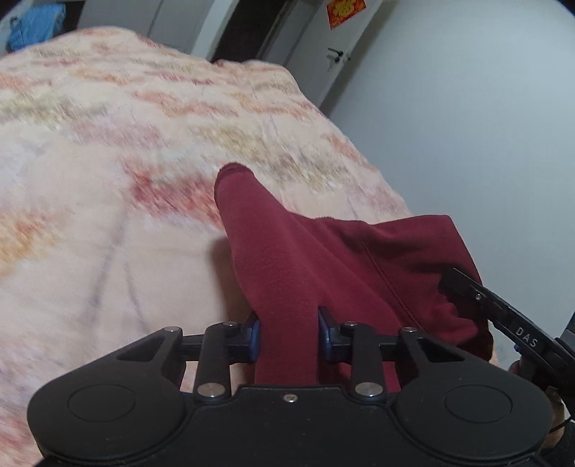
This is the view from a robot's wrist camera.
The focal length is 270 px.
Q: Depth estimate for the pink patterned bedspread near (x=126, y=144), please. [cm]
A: 32.8 cm
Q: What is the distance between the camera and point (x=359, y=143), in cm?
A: 206.9 cm
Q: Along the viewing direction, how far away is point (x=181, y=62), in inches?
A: 35.2 in
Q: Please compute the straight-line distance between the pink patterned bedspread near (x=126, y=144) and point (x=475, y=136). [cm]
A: 169.0 cm
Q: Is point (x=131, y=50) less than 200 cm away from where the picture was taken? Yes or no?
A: yes
